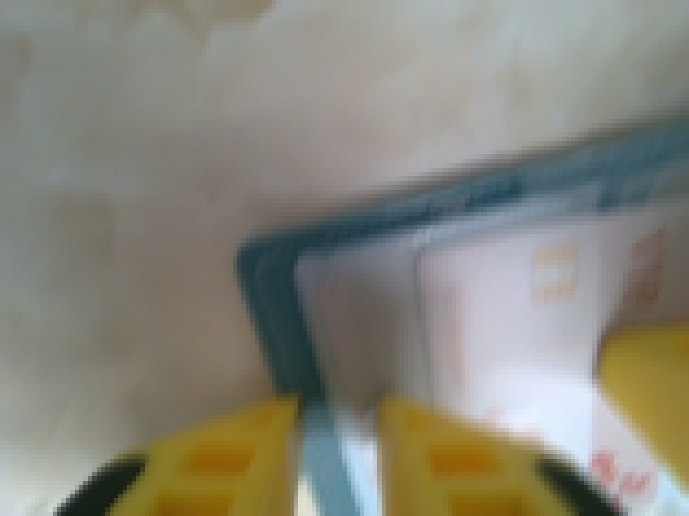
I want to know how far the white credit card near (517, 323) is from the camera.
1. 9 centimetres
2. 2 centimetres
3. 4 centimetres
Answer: 1.
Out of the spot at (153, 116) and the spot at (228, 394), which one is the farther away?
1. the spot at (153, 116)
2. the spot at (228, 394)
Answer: 2.
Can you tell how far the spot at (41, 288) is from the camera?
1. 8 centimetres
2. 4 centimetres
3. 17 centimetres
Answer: 1.
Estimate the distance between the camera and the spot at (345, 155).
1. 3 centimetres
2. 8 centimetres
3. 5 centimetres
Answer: 2.
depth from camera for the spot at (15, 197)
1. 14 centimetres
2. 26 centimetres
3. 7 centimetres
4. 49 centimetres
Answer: 3.
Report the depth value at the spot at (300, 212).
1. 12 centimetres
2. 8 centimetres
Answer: 2.
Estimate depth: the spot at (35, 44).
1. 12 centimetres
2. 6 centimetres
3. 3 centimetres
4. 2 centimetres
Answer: 2.
